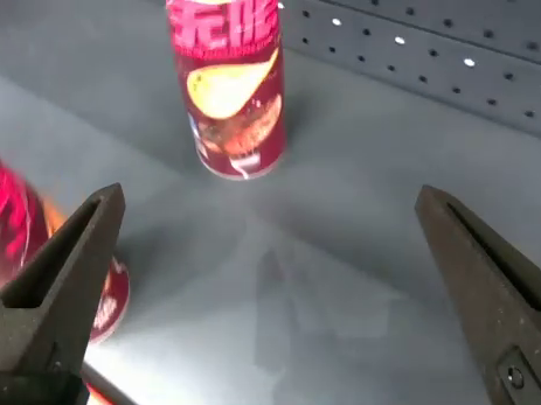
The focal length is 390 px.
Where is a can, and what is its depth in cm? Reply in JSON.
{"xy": [226, 42], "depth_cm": 18.0}
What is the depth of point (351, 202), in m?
0.266
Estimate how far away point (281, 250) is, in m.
0.252
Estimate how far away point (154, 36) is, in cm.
37.8
